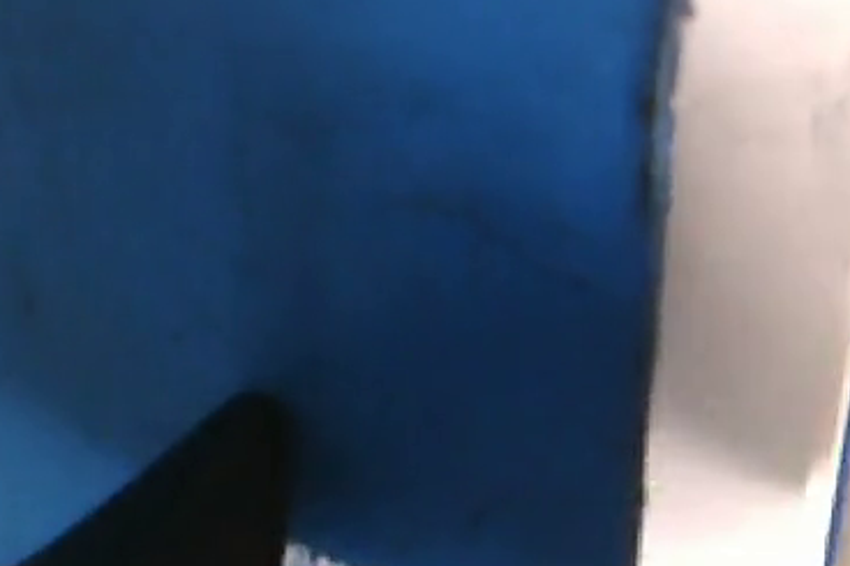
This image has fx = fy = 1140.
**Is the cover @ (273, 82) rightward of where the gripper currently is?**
No.

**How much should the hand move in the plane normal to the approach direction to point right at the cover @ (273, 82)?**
Move 3.0 centimetres left and 4.2 centimetres up.

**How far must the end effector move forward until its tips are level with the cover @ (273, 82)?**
0.6 centimetres more.

